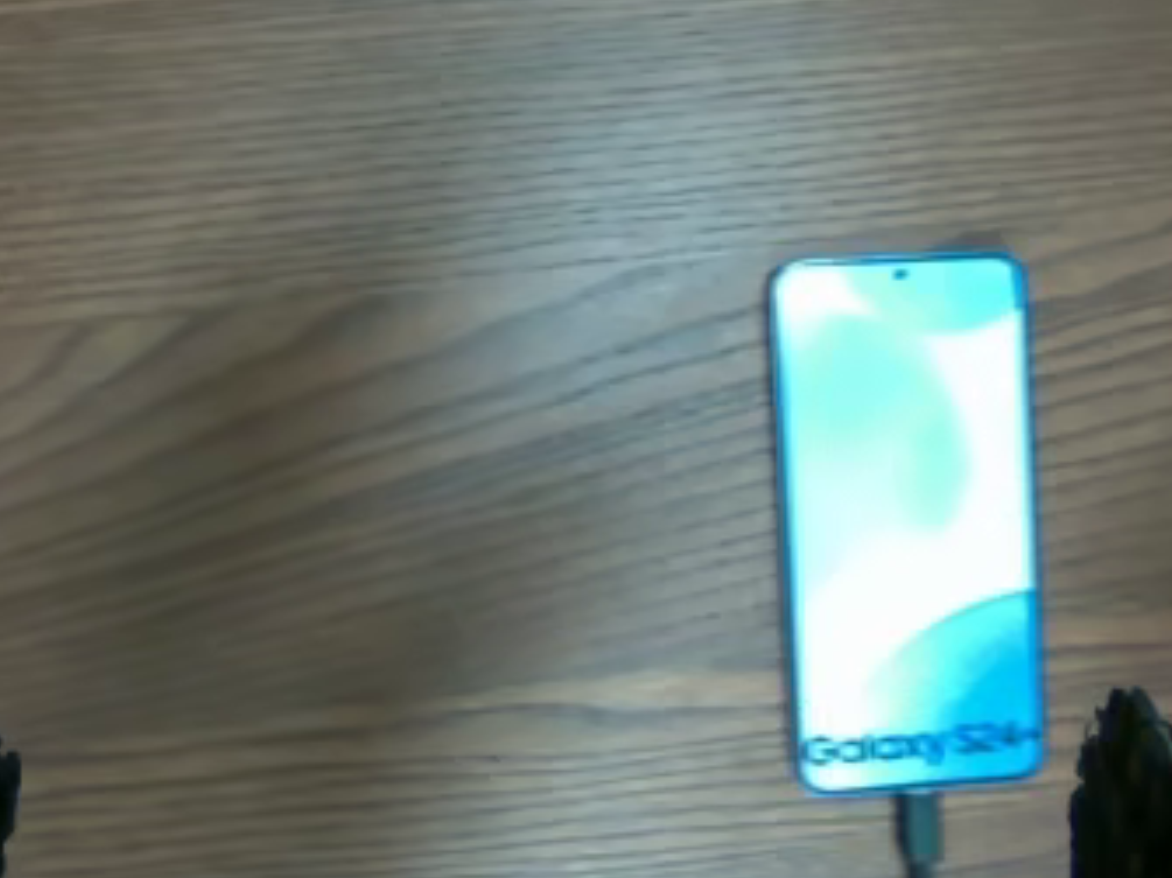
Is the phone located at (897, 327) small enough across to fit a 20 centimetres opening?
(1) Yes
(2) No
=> 1
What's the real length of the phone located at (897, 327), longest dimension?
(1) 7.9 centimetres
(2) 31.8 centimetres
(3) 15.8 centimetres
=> 3
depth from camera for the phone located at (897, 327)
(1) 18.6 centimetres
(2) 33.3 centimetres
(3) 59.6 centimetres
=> 2
